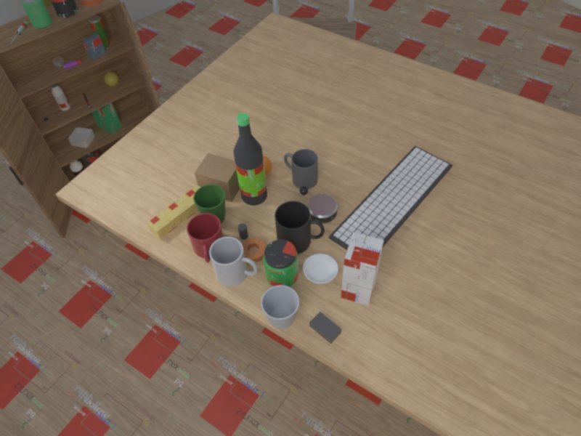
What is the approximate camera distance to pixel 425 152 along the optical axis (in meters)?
1.52

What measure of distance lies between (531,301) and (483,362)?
0.705ft

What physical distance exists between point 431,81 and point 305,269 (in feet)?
2.89

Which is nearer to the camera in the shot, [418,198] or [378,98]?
[418,198]

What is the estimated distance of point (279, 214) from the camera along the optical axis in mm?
1310

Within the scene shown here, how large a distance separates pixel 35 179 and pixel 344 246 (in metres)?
1.48

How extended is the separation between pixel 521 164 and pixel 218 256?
3.057 feet

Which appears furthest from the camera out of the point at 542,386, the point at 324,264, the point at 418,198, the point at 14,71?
the point at 14,71

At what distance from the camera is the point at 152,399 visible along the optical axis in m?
1.90

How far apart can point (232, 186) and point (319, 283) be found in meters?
0.38

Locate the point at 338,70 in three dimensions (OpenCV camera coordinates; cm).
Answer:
(17.0, -53.0, 180.0)

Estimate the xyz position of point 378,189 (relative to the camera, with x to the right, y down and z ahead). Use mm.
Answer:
(253, -82, 1443)

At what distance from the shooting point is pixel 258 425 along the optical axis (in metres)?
1.83

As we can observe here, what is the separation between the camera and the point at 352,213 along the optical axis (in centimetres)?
139.4

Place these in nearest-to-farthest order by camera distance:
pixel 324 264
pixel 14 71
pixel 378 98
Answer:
1. pixel 324 264
2. pixel 378 98
3. pixel 14 71

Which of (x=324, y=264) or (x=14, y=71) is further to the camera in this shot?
(x=14, y=71)

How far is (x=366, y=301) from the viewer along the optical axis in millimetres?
1223

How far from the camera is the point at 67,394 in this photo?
1.93 meters

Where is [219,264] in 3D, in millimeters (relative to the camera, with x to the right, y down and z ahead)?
(-170, 112, 1204)

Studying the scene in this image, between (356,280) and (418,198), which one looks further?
(418,198)

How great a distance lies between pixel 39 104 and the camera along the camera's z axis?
7.499 feet

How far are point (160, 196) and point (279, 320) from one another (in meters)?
0.57

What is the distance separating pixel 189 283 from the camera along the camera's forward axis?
7.216ft
